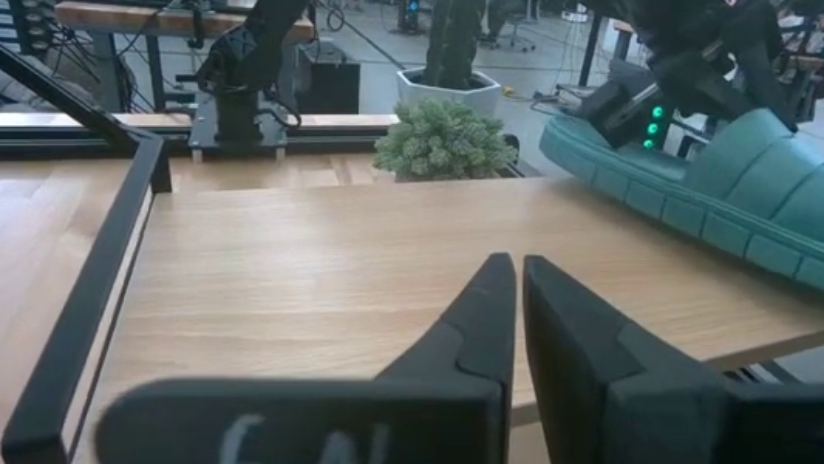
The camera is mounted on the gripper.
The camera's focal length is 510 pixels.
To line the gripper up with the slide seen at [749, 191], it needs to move 5.9 inches right.
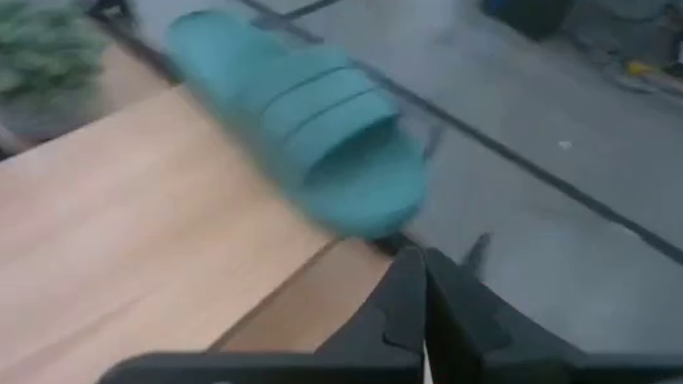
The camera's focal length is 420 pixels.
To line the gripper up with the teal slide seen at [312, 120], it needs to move 2.2 inches left.
